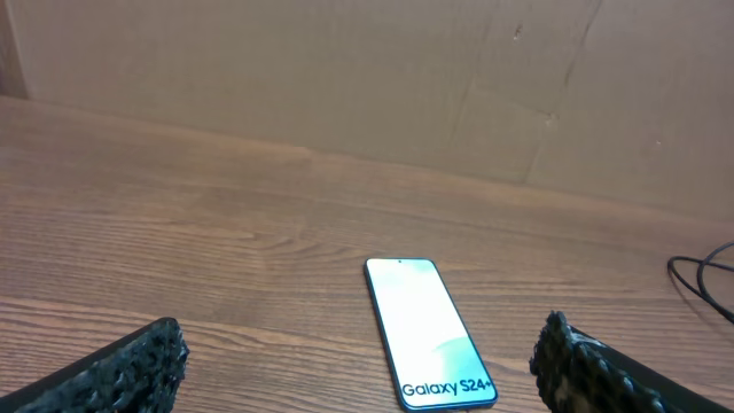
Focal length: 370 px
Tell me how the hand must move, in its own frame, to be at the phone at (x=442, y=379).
The gripper should go 0.056m right, 0.164m down and 0.121m forward.
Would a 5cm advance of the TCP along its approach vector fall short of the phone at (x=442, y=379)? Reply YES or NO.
YES.
